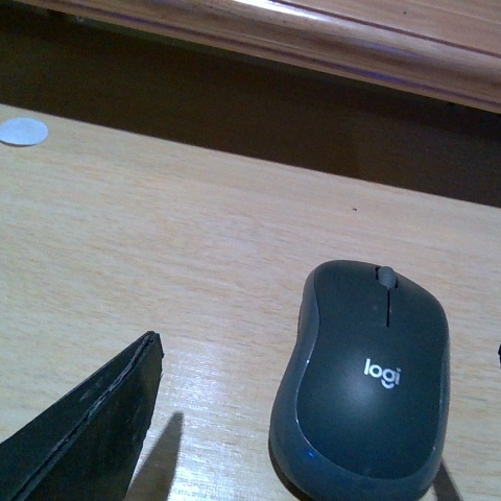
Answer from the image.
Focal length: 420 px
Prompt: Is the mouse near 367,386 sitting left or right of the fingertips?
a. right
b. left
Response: a

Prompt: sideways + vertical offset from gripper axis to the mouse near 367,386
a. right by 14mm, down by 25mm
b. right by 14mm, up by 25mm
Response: a

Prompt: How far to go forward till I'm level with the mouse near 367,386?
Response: 11mm

